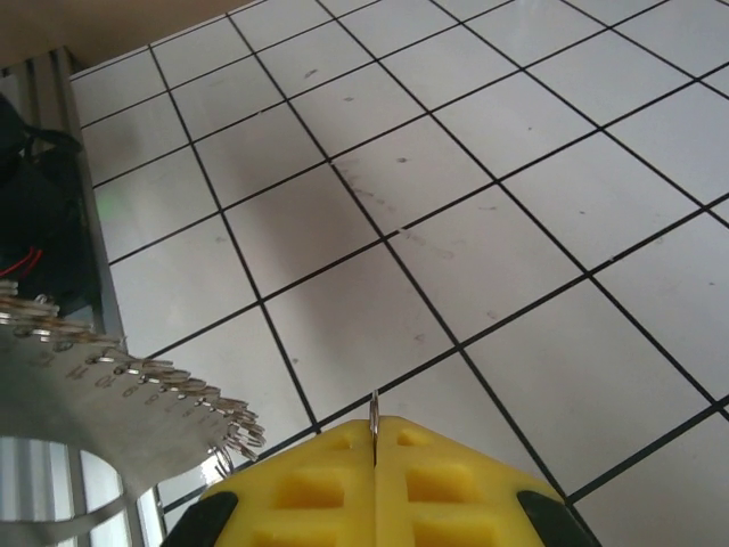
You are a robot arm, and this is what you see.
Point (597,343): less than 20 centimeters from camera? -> No
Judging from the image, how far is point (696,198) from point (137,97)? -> They're about 52.2 centimeters apart.
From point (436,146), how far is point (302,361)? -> The distance is about 21.0 centimeters.
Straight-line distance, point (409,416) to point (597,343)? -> Around 12.2 centimeters, point to point.
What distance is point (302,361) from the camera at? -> 29.1 centimeters, roughly.
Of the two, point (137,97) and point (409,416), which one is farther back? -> Probably point (137,97).
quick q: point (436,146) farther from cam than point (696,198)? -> Yes
